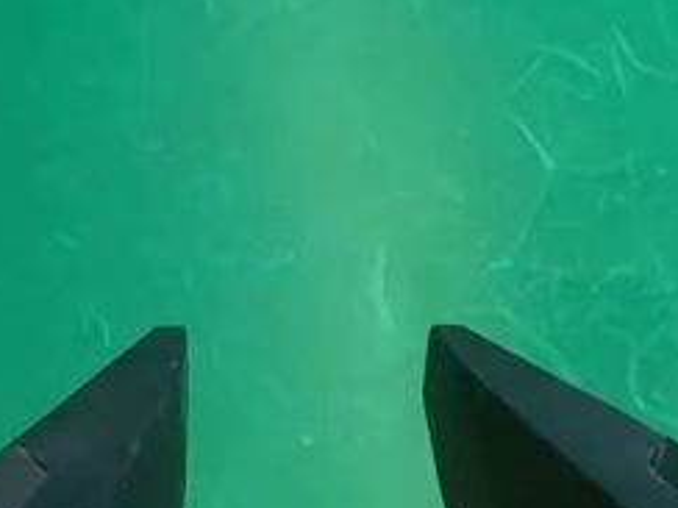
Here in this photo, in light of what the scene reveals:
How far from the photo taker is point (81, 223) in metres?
0.349

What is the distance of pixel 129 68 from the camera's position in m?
0.349

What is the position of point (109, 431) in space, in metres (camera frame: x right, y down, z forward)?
(-0.019, 0.015, 0.075)

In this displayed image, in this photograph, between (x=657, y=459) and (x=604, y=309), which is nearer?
(x=657, y=459)

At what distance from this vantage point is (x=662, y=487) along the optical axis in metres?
0.072

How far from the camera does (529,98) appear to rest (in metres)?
0.316

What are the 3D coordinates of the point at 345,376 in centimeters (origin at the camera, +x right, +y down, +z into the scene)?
(0.1, 4.3, 32.4)

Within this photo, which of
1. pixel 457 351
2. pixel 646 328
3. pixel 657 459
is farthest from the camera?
pixel 646 328

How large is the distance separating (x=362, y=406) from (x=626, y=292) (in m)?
0.096

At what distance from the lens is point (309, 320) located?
0.327 meters

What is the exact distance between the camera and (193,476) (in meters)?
0.333

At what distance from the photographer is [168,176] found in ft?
1.123

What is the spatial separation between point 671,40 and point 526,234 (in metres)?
0.079

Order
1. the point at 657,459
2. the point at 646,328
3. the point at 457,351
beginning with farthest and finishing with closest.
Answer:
the point at 646,328 → the point at 457,351 → the point at 657,459

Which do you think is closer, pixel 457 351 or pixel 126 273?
pixel 457 351

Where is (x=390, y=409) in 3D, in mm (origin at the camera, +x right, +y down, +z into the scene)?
(17, 54, 320)

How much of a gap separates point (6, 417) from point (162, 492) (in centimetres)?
29.5

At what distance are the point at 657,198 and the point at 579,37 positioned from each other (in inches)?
2.36

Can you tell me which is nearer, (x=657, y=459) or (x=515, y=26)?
(x=657, y=459)

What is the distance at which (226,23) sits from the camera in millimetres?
341

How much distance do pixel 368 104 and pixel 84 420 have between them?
262 millimetres

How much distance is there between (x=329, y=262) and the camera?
32.7cm

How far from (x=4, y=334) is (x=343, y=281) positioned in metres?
0.140
